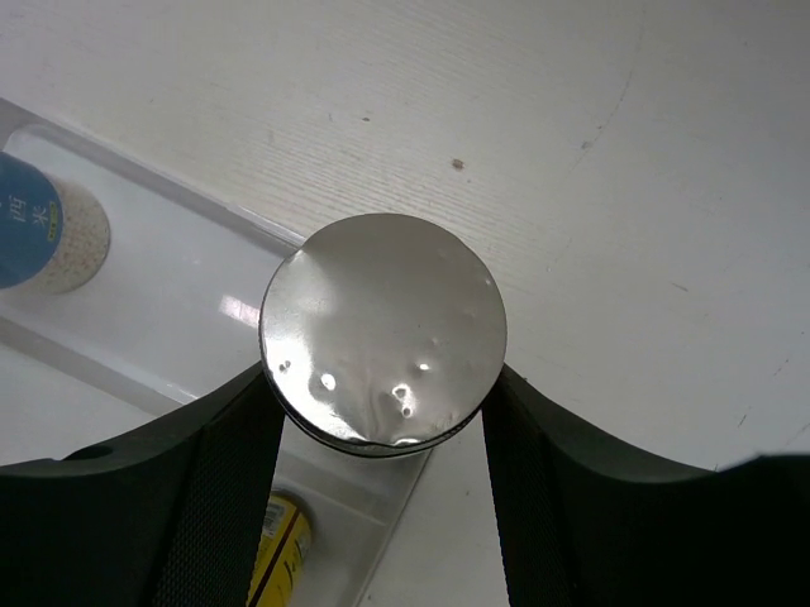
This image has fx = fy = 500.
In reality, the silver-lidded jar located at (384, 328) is 58 mm wide.
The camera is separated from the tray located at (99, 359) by 255 mm.
